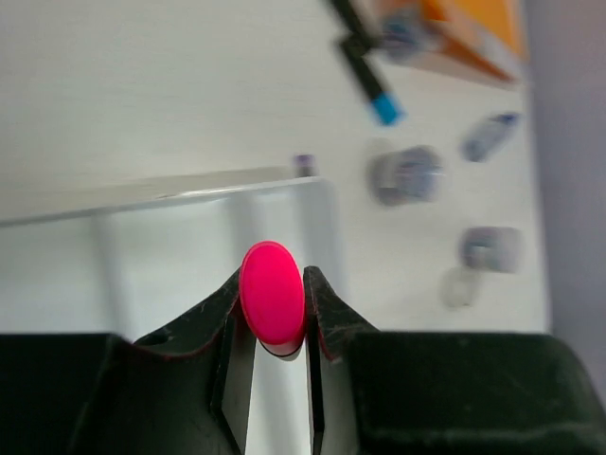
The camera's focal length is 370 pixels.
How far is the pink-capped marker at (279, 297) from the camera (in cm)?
10.0
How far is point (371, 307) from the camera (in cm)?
39.6
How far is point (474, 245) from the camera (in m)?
0.475
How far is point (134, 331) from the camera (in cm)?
26.0
